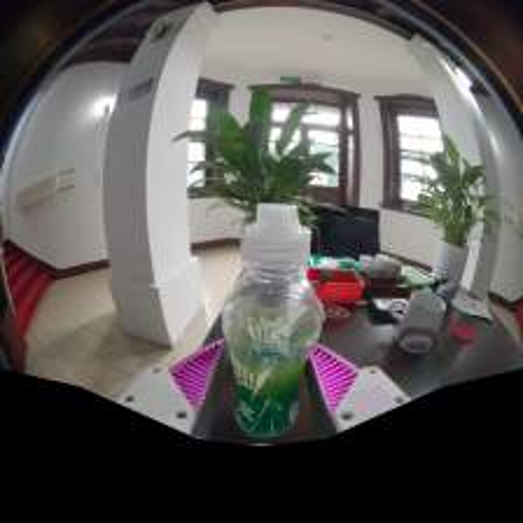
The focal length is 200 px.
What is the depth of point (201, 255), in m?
2.96
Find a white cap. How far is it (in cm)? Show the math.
Pixel: (276, 241)
Edges: (276, 204), (276, 269)
Apparent size = 269 - 204 = 65 px
True size ≈ 2.8 cm
Distance = focal length * true size / apparent size = 200 * 2.8 / 65 = 8.6 cm
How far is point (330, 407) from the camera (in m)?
0.07
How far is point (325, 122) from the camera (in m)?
2.92
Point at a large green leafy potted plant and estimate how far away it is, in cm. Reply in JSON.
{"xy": [288, 180], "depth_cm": 47.9}
